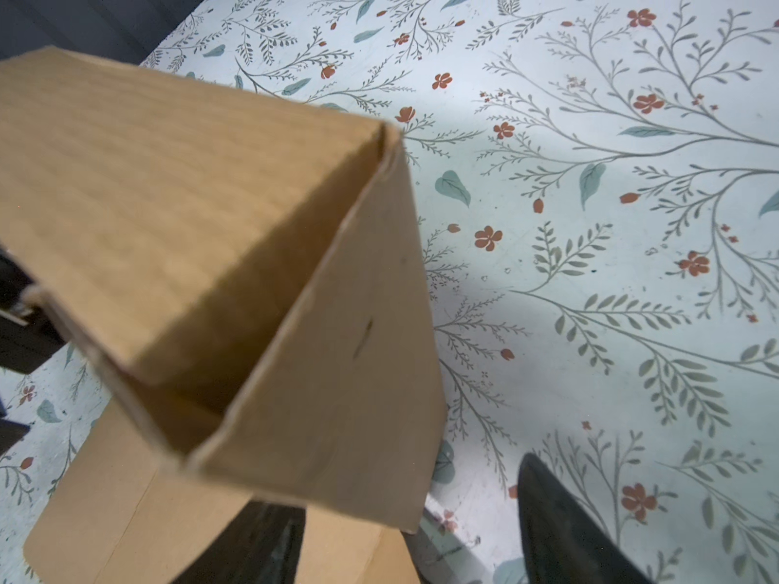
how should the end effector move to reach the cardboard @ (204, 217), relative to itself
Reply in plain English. 1.0 inches left, 3.0 inches up and 0.7 inches back to reach the cardboard @ (204, 217).
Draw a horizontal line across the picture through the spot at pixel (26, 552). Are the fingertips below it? No.
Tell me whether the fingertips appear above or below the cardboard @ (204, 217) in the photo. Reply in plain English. In the photo, the fingertips are below the cardboard @ (204, 217).
